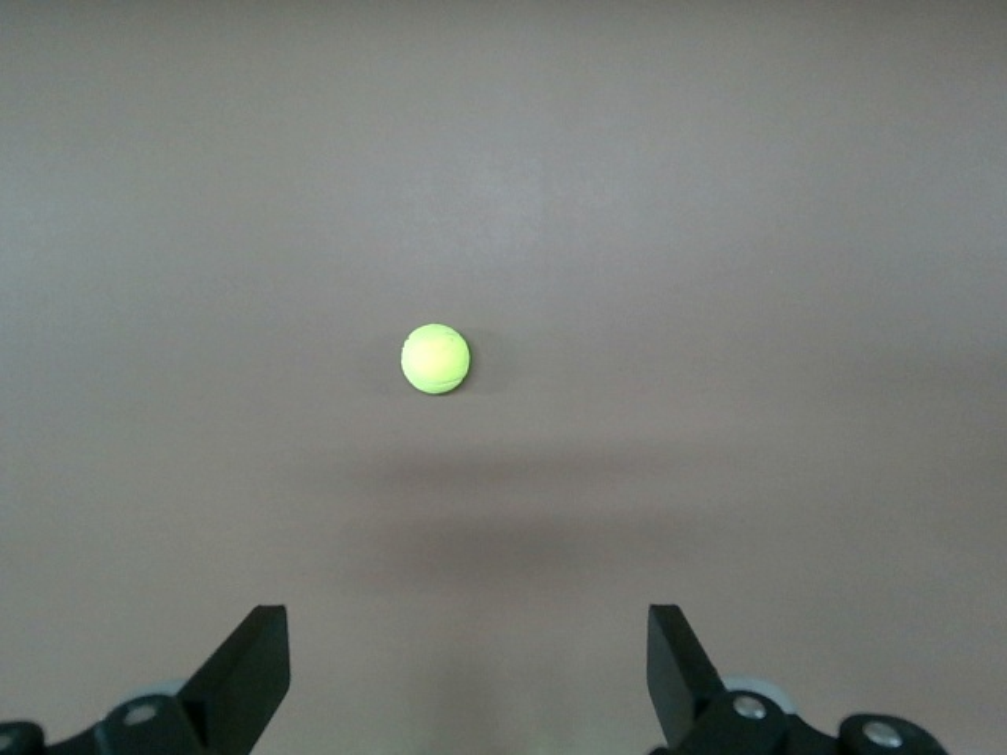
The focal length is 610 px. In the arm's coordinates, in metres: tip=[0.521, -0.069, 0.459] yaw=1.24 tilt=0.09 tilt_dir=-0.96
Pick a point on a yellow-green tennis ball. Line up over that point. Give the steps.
Yellow-green tennis ball: at (435, 353)
Spot straight below the gripper: (521, 373)
Error right in the image ≈ -0.080 m
Error up in the image ≈ 0.026 m
Image right, in the arm's axes = (cos(yaw), sin(yaw)) = (cos(1.24), sin(1.24)) = (0.325, 0.946)
Image up, in the arm's axes = (-sin(yaw), cos(yaw)) = (-0.946, 0.325)
Move = error right × image right + error up × image up = -0.080 × (0.325, 0.946) + 0.026 × (-0.946, 0.325) = (-0.051, -0.067) m
New position = tip + move = (0.521, -0.069) + (-0.051, -0.067) = (0.470, -0.136) m
Distance to move = √((-0.051)² + (-0.067)²) = 0.084 m
Lined up before the move (within 0.02 m)? 0.084 ≥ 0.02, so no
